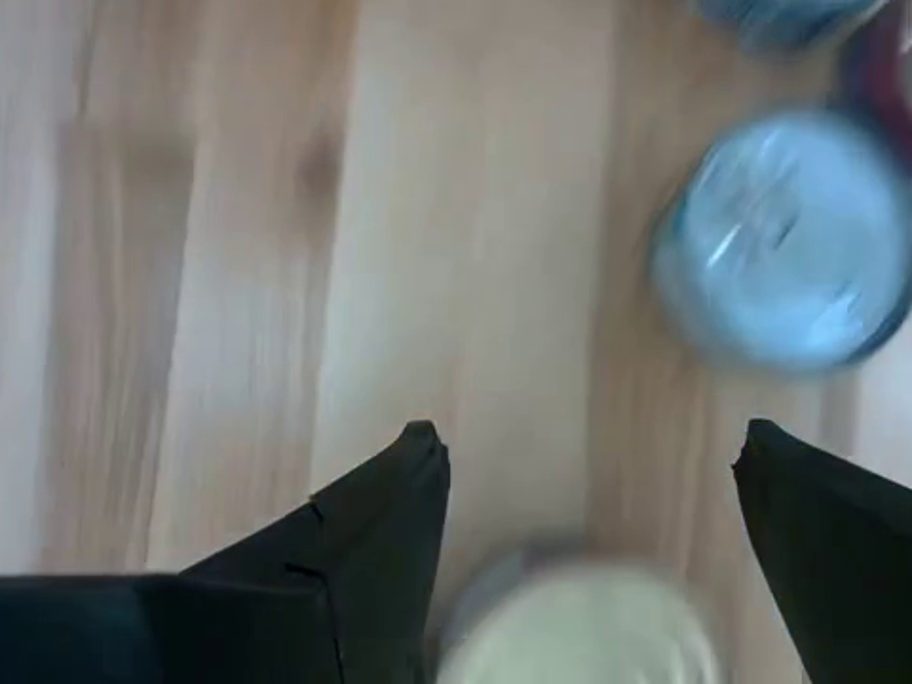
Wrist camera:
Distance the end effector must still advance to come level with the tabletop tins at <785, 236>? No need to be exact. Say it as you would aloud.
one hundred two millimetres

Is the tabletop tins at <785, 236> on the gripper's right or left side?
right

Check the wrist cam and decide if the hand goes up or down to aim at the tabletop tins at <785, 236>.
up

